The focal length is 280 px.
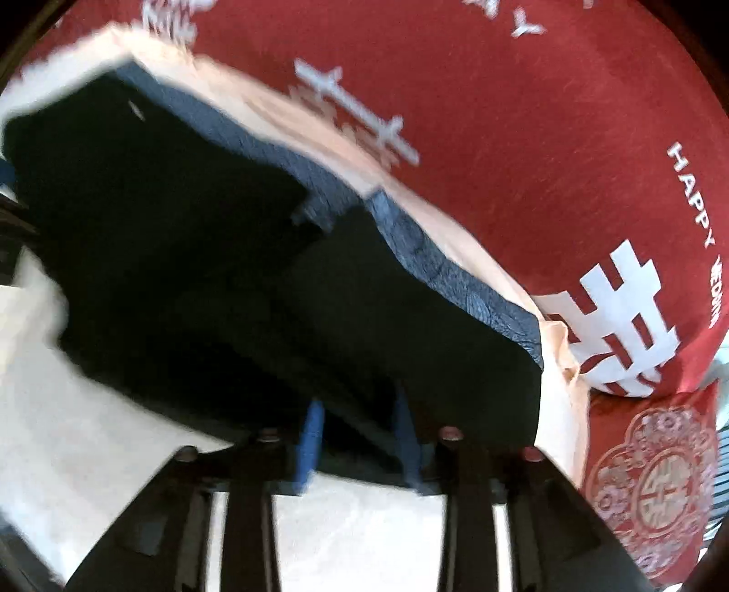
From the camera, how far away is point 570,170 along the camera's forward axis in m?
0.174

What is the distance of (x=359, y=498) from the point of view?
146 mm

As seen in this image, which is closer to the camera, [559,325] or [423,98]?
[423,98]

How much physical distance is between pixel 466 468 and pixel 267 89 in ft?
1.108

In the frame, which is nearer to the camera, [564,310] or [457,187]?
[457,187]

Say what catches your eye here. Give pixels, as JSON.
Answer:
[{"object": "pale round ornament", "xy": [657, 491]}]

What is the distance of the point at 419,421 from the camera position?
82 mm

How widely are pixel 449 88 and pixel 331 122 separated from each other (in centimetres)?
11.9

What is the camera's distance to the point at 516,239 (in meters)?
0.248

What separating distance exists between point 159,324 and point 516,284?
1.114 feet

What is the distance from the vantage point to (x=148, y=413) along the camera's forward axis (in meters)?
0.110

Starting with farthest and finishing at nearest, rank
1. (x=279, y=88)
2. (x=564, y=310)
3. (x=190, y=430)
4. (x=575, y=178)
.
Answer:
(x=564, y=310), (x=279, y=88), (x=575, y=178), (x=190, y=430)

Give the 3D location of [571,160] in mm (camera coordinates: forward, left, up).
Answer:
(167, -189, 131)

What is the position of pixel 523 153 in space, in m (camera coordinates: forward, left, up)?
(0.185, -0.144, 0.135)

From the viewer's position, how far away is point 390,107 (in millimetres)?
196

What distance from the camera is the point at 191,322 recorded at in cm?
12.3

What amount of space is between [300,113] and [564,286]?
34.6 centimetres

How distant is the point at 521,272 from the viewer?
0.275 metres
